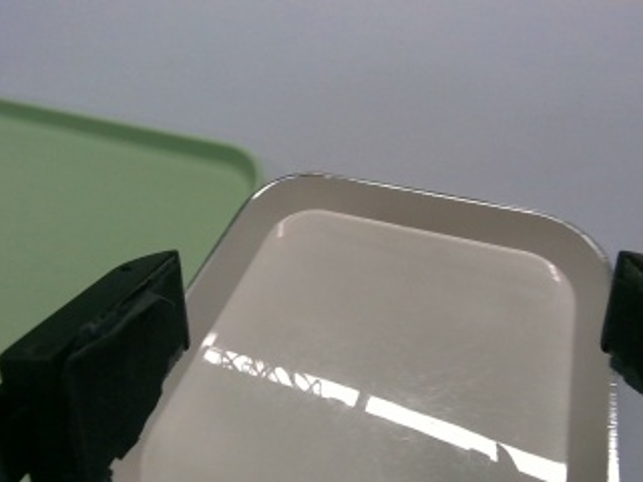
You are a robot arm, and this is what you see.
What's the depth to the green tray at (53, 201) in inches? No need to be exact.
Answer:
10
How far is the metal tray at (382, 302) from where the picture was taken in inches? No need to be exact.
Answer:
7
